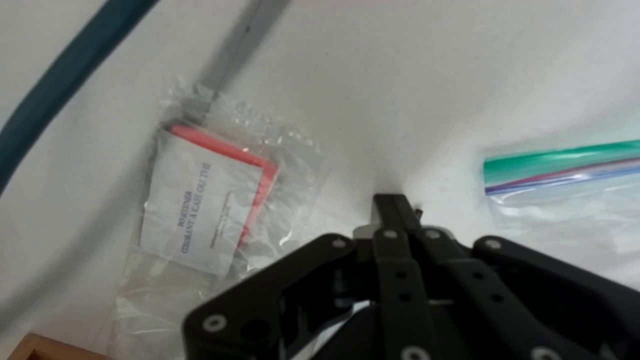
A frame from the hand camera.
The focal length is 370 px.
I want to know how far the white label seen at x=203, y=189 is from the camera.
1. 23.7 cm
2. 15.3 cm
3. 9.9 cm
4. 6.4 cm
2
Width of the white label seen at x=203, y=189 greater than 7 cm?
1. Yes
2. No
2
